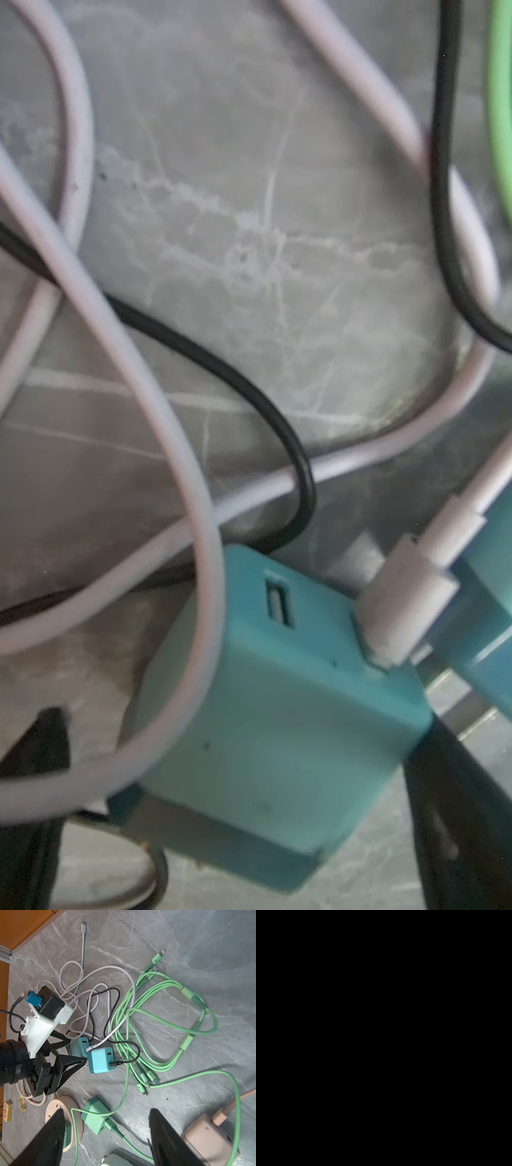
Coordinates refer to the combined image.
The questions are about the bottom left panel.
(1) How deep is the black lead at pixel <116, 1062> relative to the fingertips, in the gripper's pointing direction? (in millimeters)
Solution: Roughly 132 mm ahead of the tips.
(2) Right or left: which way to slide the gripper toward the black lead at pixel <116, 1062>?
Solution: That's right.
